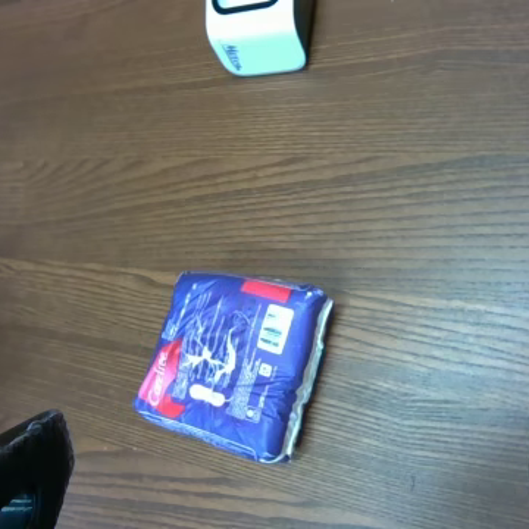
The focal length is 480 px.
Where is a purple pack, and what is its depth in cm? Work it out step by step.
Pixel: (225, 388)
Edges: (208, 441), (262, 279)
Apparent span = sqrt((262 - 208)^2 + (441 - 279)^2) = 171 px
True span: about 12.1 cm
Distance from the camera = focal length * true span / apparent span = 480 * 12.1 / 171 = 34.0 cm
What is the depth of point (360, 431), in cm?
35.8
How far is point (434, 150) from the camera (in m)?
0.396
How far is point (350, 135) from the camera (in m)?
0.428
